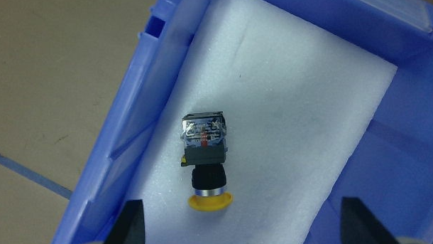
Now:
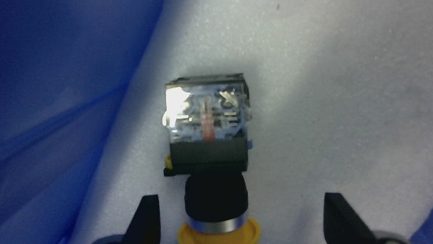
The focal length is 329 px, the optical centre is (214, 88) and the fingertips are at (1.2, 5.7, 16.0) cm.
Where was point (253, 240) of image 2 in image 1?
[229, 201]
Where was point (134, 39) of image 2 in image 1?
[164, 95]
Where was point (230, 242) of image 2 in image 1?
[216, 201]
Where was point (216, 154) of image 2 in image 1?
[208, 153]
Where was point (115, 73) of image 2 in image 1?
[154, 113]
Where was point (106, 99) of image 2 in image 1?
[148, 128]
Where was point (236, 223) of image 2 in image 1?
[219, 190]
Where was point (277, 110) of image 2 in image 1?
[242, 131]
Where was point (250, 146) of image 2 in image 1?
[226, 150]
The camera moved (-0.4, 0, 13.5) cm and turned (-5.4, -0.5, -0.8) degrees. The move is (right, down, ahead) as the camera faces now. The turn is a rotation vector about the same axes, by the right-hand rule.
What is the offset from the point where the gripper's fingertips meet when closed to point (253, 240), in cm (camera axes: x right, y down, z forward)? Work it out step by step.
In image 1: (229, 201)
Lens distortion: small
Without the rotation = (229, 201) rotated by (5.4, 0.5, 0.8) degrees = (230, 168)
Disparity in y = 168 - 240 = -72 px
Pixels from centre = 168 - 88 = 80 px
Depth = (focal length * move down - pixels from centre * move ahead) / disparity = (329 * 0 - 80 * 13.5) / (-72) = (0 - 1080) / (-72) = -1080 / (-72) = 15.0 cm
Right of the camera = (x - centre x) * depth / focal length = (253 - 214) * 15.0 / 329 = 1.8 cm
Down from the camera = (y - centre y) * depth / focal length = (240 - 88) * 15.0 / 329 = 6.9 cm
Offset = (right, down, depth) - fingertips = (1.8, 6.9, 15.0) - (1.2, 5.7, 16.0) = (0.6, 1.2, -1.0) cm
Between the fingers? maybe
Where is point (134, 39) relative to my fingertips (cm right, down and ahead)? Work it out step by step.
In image 1: (164, 95)
Lens distortion: small
Without the rotation = (164, 95) rotated by (5.4, 0.5, 0.8) degrees = (167, 63)
Disparity in x = 167 - 134 = 33 px
Pixels from centre = 167 - 214 = -47 px
Depth = (focal length * move right - pixels from centre * move ahead) / disparity = (329 * (-0.4) - (-47) * 13.5) / 33 = (-131.6 - (-634.5)) / 33 = 502.9 / 33 = 15.2 cm
Right of the camera = (x - centre x) * depth / focal length = (134 - 214) * 15.2 / 329 = -3.7 cm
Down from the camera = (y - centre y) * depth / focal length = (39 - 88) * 15.2 / 329 = -2.3 cm
Offset = (right, down, depth) - fingertips = (-3.7, -2.3, 15.2) - (1.2, 5.7, 16.0) = (-4.9, -8.0, -0.8) cm
Between the fingers? no
